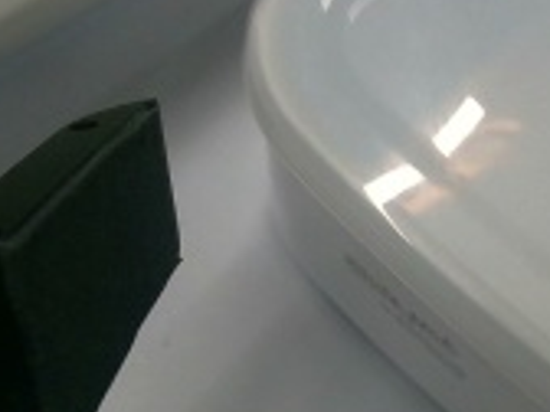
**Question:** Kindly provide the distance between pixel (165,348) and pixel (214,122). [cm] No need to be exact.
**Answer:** 6 cm

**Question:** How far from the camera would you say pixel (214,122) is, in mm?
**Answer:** 181 mm

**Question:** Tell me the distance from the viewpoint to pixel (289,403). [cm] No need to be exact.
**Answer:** 15 cm

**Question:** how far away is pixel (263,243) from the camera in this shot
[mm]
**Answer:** 167 mm

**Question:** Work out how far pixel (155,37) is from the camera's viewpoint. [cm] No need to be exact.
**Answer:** 19 cm

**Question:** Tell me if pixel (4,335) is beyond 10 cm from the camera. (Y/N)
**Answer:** N

